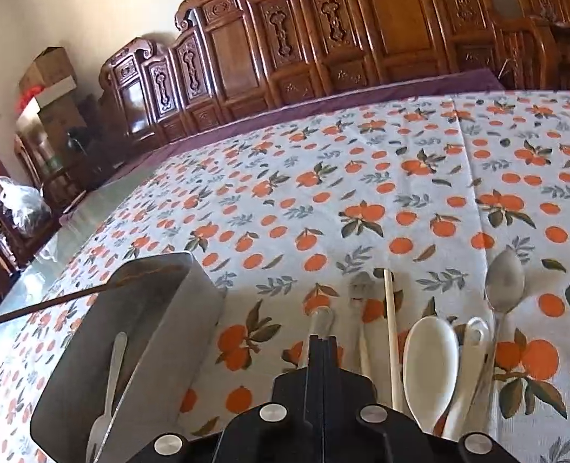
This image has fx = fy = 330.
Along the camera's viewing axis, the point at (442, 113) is 47 cm out.
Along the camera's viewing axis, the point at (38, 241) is 153 cm out.
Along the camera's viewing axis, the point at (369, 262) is 27 cm out.
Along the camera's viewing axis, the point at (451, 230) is 26 cm out.
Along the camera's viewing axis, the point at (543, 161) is 28 cm out.
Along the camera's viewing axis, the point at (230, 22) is 125 cm out.
